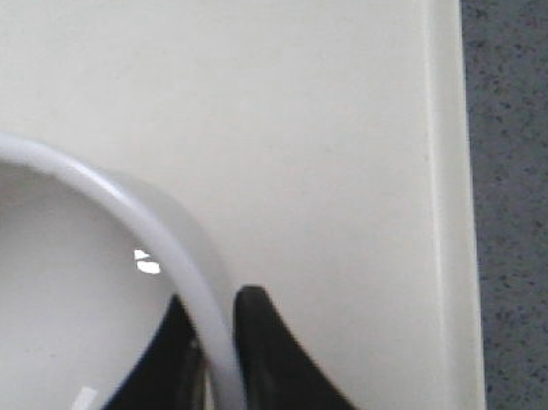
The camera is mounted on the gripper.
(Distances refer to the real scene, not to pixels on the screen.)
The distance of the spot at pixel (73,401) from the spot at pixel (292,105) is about 13 cm.
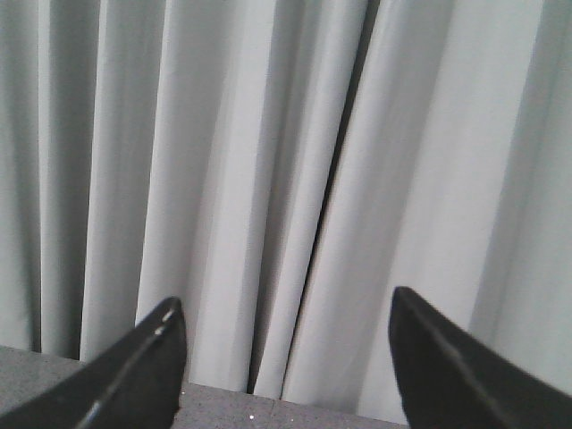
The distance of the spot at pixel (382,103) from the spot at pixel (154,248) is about 38 cm.
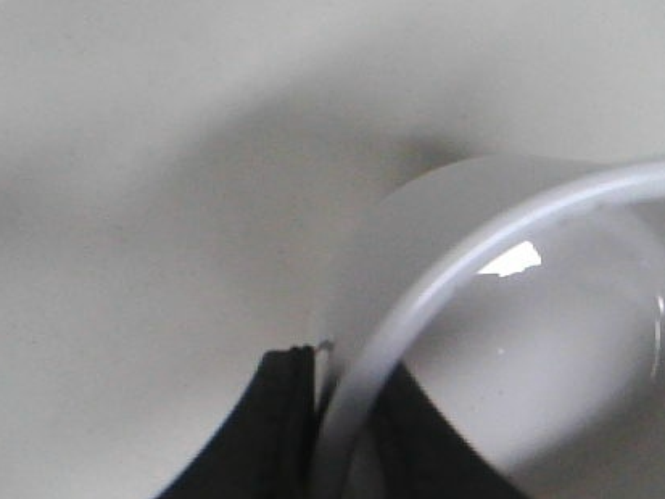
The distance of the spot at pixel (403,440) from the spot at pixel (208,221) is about 12 cm.
